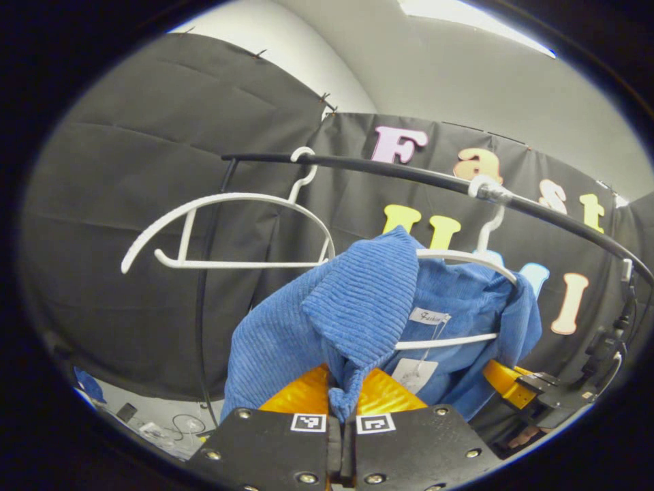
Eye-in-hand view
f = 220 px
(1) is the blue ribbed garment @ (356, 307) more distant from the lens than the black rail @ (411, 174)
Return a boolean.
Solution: false
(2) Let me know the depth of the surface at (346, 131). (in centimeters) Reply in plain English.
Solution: I'd say 112.4 cm.
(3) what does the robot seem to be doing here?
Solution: it seems to be hanging up a piece of clothing or taking it down from a rack.
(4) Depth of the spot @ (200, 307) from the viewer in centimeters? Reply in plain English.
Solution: About 43.6 cm from the camera.
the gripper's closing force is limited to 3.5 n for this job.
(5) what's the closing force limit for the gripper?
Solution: the closing force limit is 3.5 n.
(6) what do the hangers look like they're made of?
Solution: they look like they're made of white plastic.
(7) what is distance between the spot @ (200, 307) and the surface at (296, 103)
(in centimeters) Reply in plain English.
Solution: The distance is about 126.6 cm.
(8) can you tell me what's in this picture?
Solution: a gripper with orange fingers is holding a blue ribbed garment by a black rail with white hangers, with colorful letters on a dark curtain behind.
